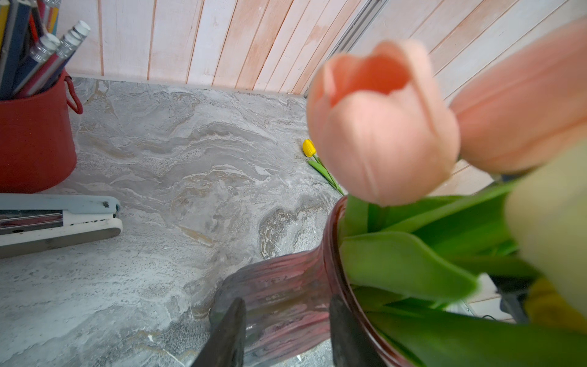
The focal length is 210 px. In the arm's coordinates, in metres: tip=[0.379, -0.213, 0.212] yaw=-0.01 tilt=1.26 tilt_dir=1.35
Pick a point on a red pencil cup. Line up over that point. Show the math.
Red pencil cup: at (49, 161)
Going straight down, the gripper lands at: (189, 349)
Offset right in the picture: about -0.183 m
Offset up in the picture: about 0.128 m
Picture right, in the arm's axes = (cos(yaw), sin(yaw)) = (cos(-0.01), sin(-0.01)) = (1.000, -0.010)
Picture up, in the arm's axes = (-sin(yaw), cos(yaw)) = (0.010, 1.000)
Move = offset right * picture right + offset up * picture up = -0.183 * (1.000, -0.010) + 0.128 * (0.010, 1.000) = (-0.182, 0.130) m
Target = tip + move = (0.379, -0.213) + (-0.182, 0.130) = (0.197, -0.083) m
Length of the move = sqrt((-0.182)^2 + 0.130^2) = 0.224 m
Lined up before moving (within 0.02 m)? 0.224 >= 0.02, so no
